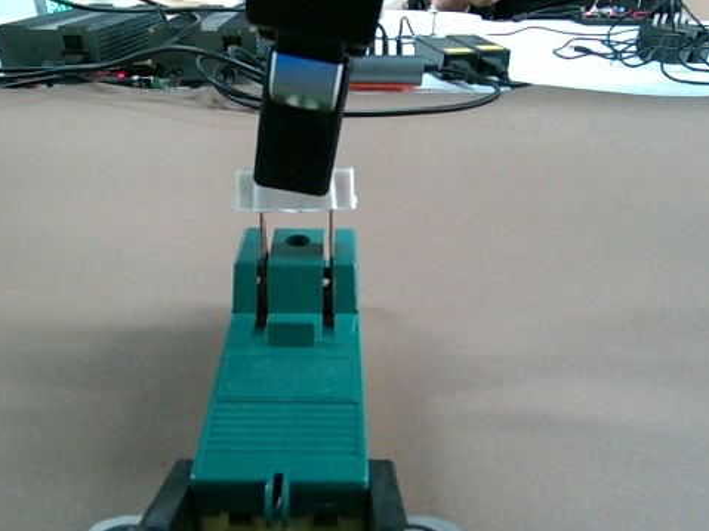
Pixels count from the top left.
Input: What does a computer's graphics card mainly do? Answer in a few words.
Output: Renders images for the display
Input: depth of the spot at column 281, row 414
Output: 14.9 cm
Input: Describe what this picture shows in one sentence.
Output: A green device with metal prongs and a whitish piece at its tip sits over a plain brown surface, with a black part hanging above it and cables and electronic boxes in the background.
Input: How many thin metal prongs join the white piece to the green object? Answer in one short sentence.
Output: There are two metal prongs.
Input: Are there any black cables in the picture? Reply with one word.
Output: Yes
